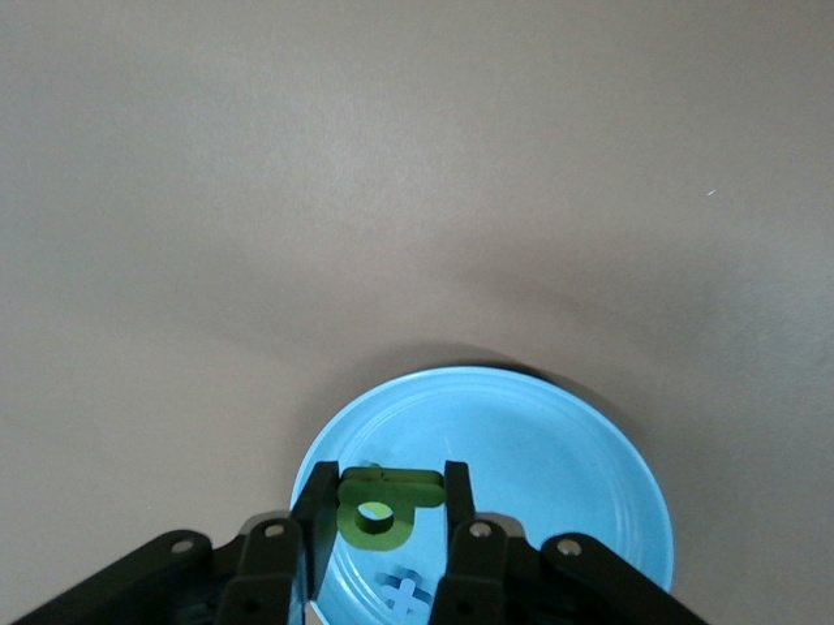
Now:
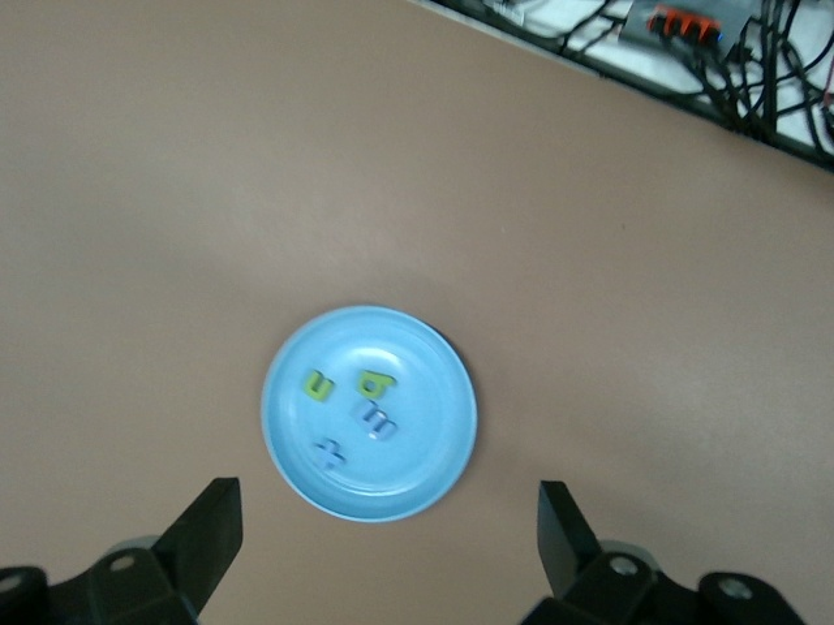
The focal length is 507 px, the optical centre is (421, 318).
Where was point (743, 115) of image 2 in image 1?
out of view
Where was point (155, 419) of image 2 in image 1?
[132, 537]
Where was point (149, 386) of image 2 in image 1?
[113, 488]
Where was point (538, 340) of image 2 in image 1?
[781, 399]
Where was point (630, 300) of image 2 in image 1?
out of view
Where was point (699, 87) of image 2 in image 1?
out of view
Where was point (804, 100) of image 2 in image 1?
out of view
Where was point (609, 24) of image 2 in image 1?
out of view
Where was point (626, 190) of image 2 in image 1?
out of view
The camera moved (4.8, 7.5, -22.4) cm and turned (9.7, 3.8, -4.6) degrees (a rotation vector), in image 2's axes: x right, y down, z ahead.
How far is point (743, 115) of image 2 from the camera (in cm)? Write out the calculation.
In image 1: out of view, so can't triangulate
Depth by eye ≈ 44.8 cm
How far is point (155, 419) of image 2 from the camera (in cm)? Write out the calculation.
In image 1: (132, 537)
Lens distortion: small
Without the rotation = (132, 537) rotated by (-9.7, -3.8, 4.6) degrees = (32, 631)
Shift in y = 631 − 419 = 212 px
Pixels from centre = 631 − 318 = 313 px
Depth = (focal length × move down − pixels from centre × move ahead) ÷ shift = (507 × 7.5 − 313 × (-22.4)) ÷ 212 = (3802.5 − (-7011.2)) ÷ 212 = 10813.7 ÷ 212 = 51.0 cm
